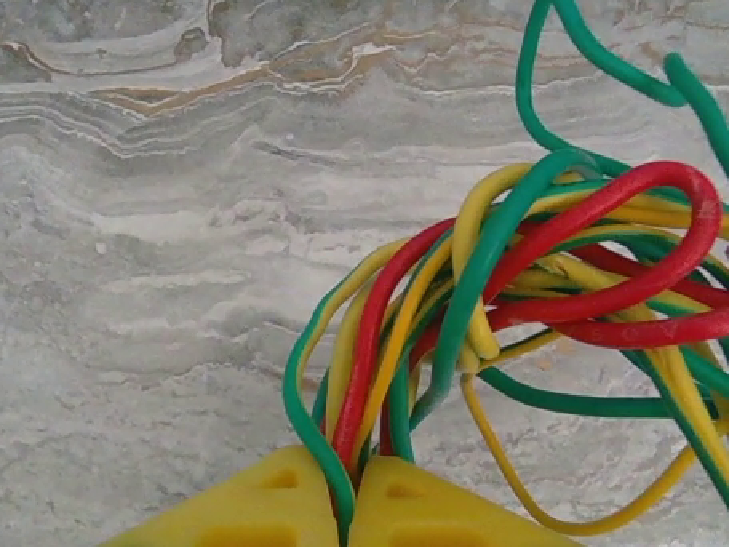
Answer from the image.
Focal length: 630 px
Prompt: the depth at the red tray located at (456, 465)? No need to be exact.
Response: No red tray visible.

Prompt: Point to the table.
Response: (55, 272)

